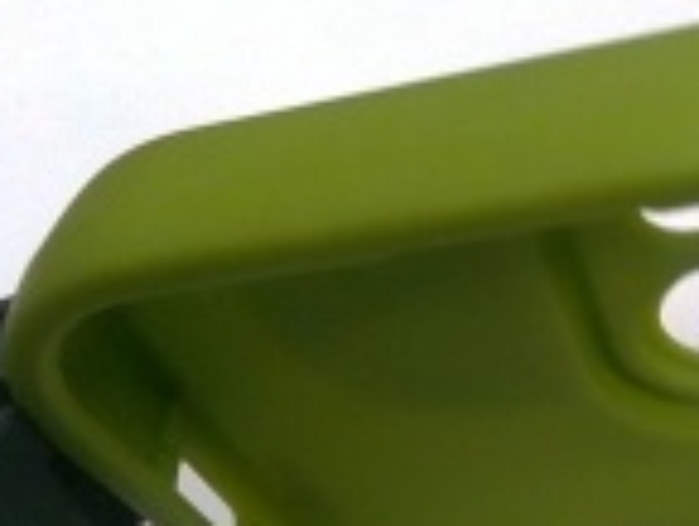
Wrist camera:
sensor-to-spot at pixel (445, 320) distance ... 0.075 m
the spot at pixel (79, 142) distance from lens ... 0.277 m
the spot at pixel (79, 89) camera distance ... 0.289 m
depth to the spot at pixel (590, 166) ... 0.057 m
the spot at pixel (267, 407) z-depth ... 0.085 m
